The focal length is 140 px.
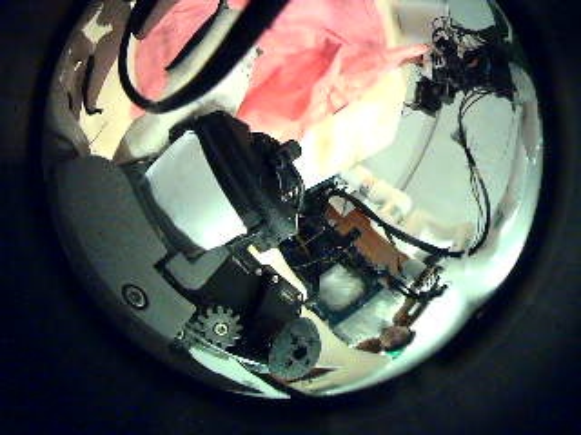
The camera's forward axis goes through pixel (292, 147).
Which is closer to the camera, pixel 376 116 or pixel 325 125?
pixel 325 125

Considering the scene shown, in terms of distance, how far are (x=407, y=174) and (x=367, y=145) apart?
905mm

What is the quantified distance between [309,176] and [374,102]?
33.6cm

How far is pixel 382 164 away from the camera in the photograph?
1213 millimetres

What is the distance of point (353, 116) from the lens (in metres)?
0.391

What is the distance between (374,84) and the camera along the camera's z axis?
1.222 ft

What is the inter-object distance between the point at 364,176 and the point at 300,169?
0.291m

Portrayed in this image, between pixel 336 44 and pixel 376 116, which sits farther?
pixel 376 116

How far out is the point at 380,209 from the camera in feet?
1.315

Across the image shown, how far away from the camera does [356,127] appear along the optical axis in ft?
1.396

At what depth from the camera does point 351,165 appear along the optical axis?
0.531m

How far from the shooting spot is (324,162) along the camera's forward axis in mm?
422

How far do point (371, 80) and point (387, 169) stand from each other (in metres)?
1.152

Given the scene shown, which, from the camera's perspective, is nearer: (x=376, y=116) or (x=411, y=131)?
(x=376, y=116)

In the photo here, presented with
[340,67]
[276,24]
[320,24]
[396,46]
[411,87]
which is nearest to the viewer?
[276,24]

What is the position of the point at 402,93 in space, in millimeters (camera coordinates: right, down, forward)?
(504, -247, 497)

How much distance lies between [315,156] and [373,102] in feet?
0.897

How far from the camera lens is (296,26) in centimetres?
18.5

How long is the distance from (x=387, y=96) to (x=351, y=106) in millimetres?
227

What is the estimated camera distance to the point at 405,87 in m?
0.496

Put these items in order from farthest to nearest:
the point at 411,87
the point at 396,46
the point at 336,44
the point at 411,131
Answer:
1. the point at 411,131
2. the point at 411,87
3. the point at 396,46
4. the point at 336,44

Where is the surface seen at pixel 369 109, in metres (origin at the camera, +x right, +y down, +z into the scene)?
(0.258, -0.125, 0.416)

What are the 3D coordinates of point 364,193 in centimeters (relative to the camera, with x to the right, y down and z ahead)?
(27.9, 18.1, 48.5)
